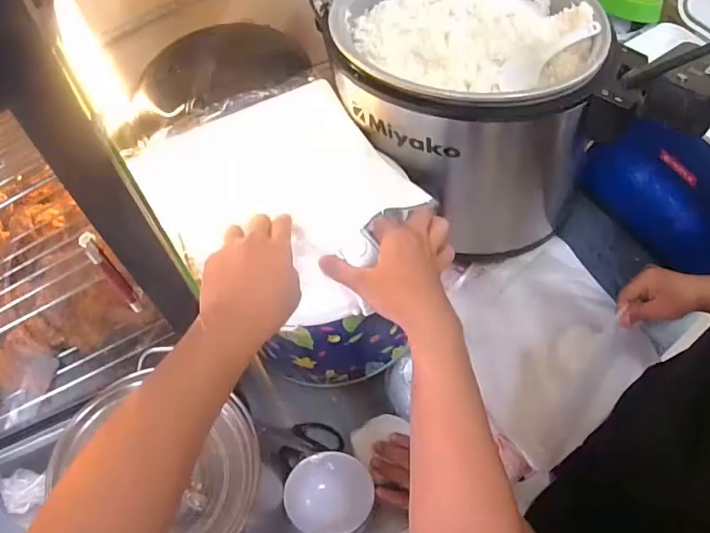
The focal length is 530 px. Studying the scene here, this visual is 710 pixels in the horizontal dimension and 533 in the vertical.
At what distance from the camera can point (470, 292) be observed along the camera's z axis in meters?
0.766

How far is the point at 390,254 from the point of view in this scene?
476 millimetres

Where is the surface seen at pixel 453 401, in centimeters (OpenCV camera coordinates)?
(7.9, 10.4, 40.5)

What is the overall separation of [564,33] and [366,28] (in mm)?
270

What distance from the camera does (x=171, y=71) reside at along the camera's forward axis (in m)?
0.756

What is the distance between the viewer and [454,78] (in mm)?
703

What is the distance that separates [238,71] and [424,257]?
1.617 feet

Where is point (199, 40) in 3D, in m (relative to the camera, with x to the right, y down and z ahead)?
(-0.236, -0.363, 0.763)

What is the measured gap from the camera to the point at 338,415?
67.1cm

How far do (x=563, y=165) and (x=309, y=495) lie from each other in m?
0.535

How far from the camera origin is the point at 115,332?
582 millimetres

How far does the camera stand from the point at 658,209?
68.2 centimetres

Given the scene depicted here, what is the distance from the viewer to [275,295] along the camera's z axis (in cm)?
44.3

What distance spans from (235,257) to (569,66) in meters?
0.486

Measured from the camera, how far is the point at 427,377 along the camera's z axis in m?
0.423

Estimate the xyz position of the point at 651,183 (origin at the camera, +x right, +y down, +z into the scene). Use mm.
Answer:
(430, -118, 669)
